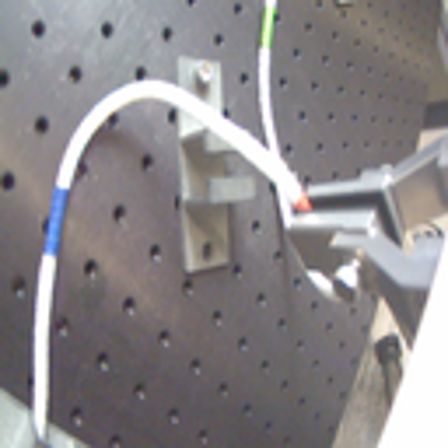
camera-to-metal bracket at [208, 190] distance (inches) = 6.8
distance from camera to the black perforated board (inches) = 7.2
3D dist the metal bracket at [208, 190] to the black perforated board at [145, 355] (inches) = 2.8
